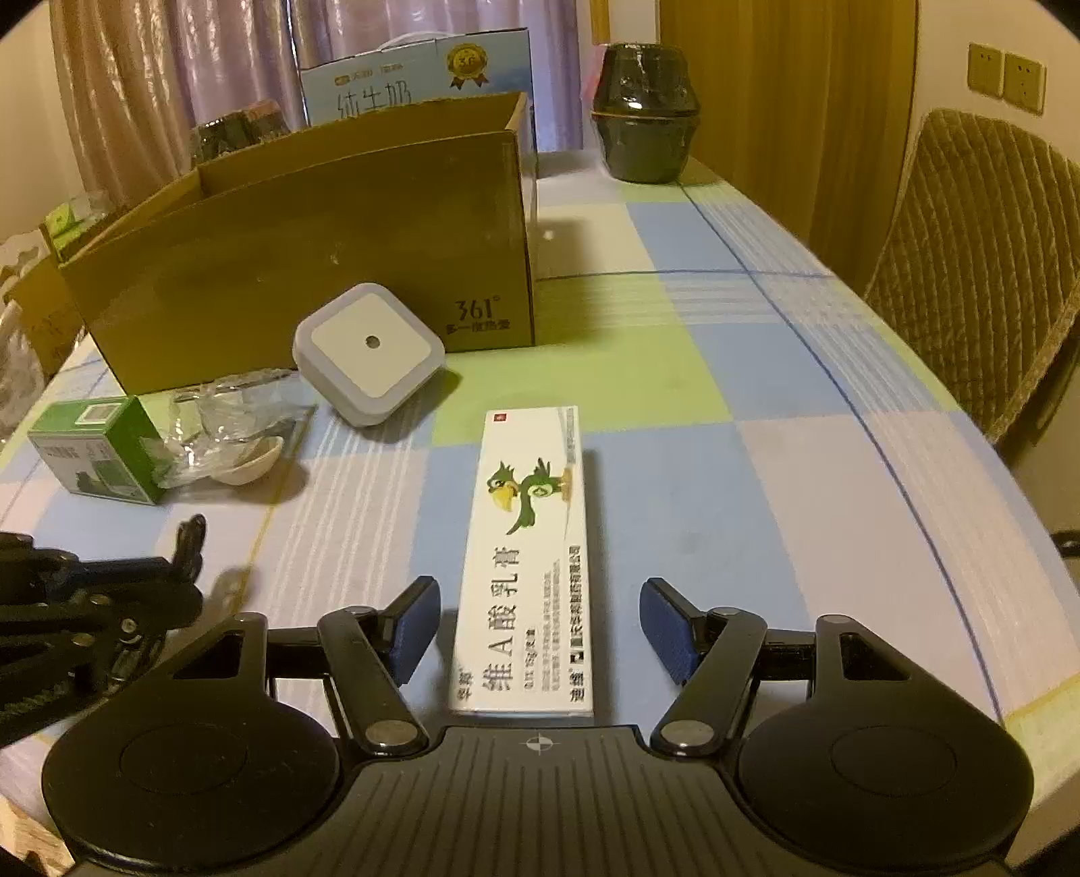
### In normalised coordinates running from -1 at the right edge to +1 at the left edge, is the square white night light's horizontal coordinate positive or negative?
Positive

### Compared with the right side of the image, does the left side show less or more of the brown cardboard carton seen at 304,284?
More

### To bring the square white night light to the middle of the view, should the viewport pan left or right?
Left

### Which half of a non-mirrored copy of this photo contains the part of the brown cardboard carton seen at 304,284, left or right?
Left

